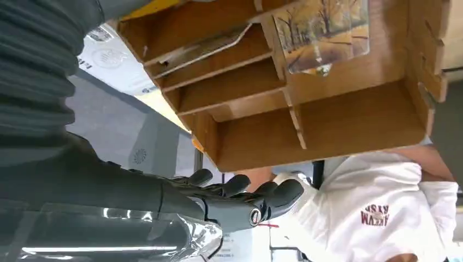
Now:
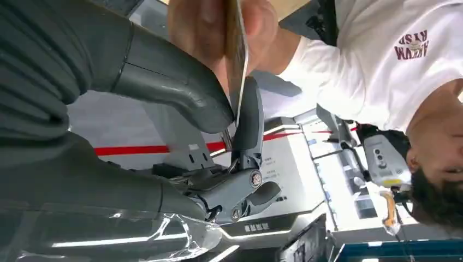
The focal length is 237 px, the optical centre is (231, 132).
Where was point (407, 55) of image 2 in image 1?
[370, 222]
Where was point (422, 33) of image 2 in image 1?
[384, 207]
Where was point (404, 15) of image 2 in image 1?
[373, 189]
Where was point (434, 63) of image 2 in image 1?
[392, 233]
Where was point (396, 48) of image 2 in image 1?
[362, 213]
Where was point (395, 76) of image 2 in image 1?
[356, 236]
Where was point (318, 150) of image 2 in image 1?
[278, 243]
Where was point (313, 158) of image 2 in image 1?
[271, 247]
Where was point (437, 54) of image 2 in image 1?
[395, 227]
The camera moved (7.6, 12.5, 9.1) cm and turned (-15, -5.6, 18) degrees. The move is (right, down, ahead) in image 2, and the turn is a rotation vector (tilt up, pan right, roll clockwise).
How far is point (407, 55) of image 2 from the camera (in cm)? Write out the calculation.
In image 1: (370, 222)
Lens distortion: small
Without the rotation = (370, 222) rotated by (15, 5.6, -18) degrees = (409, 110)
Shift in y = 110 − 55 = 55 px
Pixels from centre = 110 − 132 = -22 px
Depth = (focal length × move down − pixels from centre × move ahead) / shift = (237 × 12.5 − (-22) × 9.1) / 55 = (2962.5 − (-200.2)) / 55 = 3162.7 / 55 = 57.5 cm
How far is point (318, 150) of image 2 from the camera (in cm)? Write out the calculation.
In image 1: (278, 243)
Lens distortion: small
Without the rotation = (278, 243) rotated by (15, 5.6, -18) degrees = (320, 155)
Shift in y = 155 − 150 = 5 px, too small to triangulate
Depth by eye ≈ 652.7 cm
